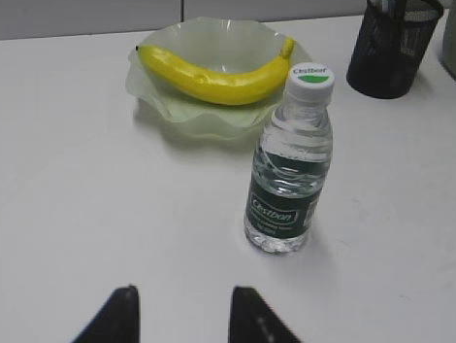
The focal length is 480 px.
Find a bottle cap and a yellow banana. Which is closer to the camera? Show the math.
Bottle cap: pixel (309, 84), depth ~ 31.4 cm
Yellow banana: pixel (202, 84), depth ~ 55.0 cm
Depths: 31.4 < 55.0
Answer: bottle cap
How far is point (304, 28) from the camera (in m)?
0.700
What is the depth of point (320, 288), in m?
0.404
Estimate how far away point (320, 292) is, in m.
0.401
